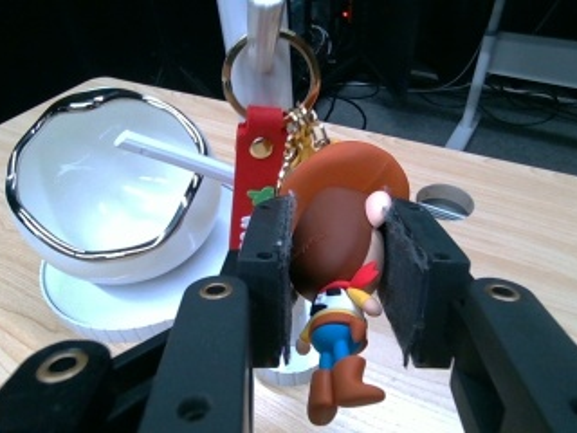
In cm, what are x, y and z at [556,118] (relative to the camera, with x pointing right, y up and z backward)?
(110.8, 40.7, -156.6)

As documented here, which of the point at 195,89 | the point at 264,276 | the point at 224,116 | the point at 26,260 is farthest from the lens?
the point at 195,89

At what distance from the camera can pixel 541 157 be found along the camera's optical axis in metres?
1.386

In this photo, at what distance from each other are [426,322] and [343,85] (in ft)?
6.293

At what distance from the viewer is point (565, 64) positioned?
124.1cm

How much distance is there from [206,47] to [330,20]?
0.580 metres

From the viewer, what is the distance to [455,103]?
1.707 m

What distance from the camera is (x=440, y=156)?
391 millimetres

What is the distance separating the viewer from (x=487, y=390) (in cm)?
6.7

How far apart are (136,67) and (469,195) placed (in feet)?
4.501

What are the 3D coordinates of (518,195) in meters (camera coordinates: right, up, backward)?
(0.205, 0.018, -0.340)

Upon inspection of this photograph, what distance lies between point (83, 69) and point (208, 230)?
1190mm

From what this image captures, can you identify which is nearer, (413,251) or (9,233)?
(413,251)

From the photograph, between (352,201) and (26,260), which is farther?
(26,260)

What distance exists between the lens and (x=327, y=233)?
0.098 meters

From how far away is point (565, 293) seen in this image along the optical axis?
0.265 metres

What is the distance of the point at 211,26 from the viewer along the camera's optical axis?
149.4 centimetres

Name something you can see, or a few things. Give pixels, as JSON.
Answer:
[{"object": "red strap", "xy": [255, 181]}, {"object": "gold ring", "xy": [271, 73]}]
